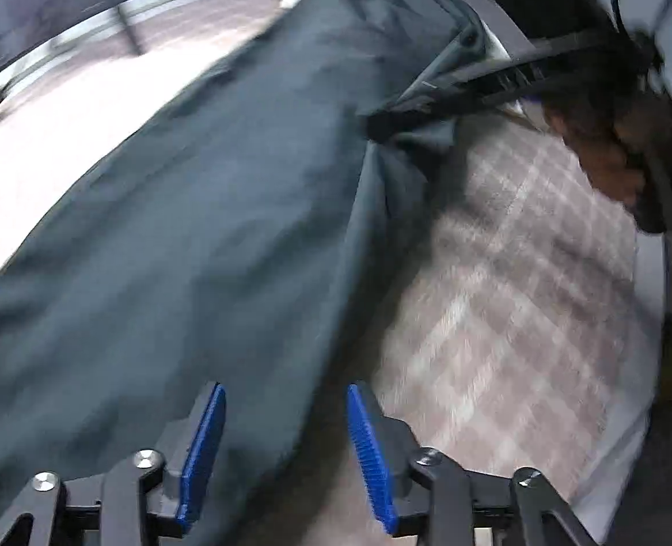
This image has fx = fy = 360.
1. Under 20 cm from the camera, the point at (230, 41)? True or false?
False
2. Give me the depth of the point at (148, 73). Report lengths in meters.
Somewhere near 0.32 m.
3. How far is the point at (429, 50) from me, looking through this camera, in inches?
The camera is 12 in from the point at (429, 50).
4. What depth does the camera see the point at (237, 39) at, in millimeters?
364 mm.
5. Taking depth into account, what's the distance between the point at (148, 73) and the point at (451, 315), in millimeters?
The distance is about 396 mm.
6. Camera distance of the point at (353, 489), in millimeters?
It's 180 mm away.
